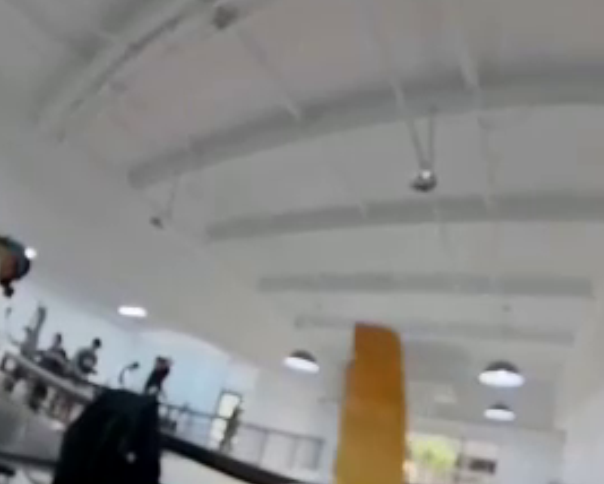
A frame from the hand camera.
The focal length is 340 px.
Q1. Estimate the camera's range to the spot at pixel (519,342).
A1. About 4.761 meters.

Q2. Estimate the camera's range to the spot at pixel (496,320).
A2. About 4.798 meters.

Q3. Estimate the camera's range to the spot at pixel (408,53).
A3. About 2.300 meters.

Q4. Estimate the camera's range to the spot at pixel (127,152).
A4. About 4.175 meters.

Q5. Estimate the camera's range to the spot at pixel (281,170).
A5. About 3.889 meters.

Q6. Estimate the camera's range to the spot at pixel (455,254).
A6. About 4.070 meters.

